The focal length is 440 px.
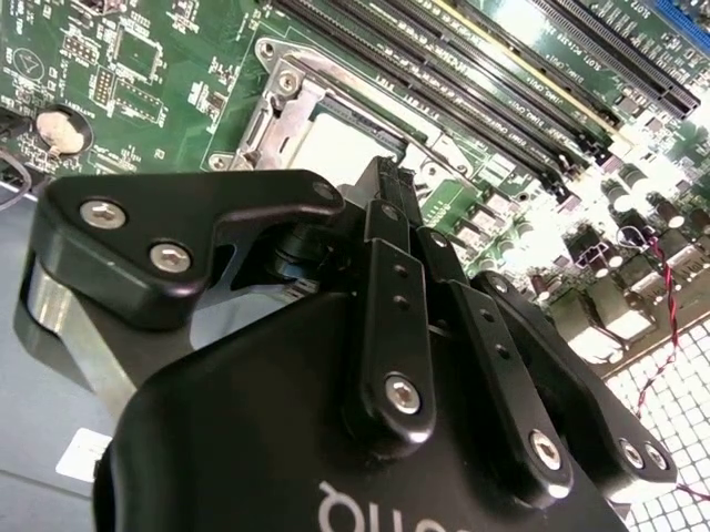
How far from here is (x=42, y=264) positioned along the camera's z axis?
73 millimetres

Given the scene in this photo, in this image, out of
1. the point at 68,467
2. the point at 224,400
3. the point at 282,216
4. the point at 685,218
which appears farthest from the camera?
the point at 685,218

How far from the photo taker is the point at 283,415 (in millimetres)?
64

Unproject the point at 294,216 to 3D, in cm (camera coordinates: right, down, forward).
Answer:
(-1.4, -1.2, 10.7)

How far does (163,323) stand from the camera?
0.246 ft

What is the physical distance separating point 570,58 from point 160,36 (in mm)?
159

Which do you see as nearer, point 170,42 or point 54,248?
point 54,248

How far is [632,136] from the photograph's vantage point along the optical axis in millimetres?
181

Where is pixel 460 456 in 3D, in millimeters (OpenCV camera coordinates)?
(18, 32, 73)

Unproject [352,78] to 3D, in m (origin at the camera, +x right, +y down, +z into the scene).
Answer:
(0.000, -0.074, 0.175)

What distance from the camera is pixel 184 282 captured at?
7.2 cm

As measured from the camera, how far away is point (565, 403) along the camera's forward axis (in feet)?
0.34

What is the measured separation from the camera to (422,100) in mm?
177

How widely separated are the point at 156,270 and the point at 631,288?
8.58 inches

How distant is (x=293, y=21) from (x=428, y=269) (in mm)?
113

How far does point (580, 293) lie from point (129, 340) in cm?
22.4

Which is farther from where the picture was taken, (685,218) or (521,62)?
(685,218)

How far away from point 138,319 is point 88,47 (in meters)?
0.16

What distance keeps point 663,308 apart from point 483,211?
0.10m

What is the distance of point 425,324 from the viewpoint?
8.7cm

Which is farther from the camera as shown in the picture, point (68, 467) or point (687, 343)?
point (687, 343)

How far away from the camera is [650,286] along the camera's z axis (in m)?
0.21

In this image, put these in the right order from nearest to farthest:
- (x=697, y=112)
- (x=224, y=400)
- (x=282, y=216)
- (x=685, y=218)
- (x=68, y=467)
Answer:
(x=224, y=400) → (x=282, y=216) → (x=68, y=467) → (x=697, y=112) → (x=685, y=218)
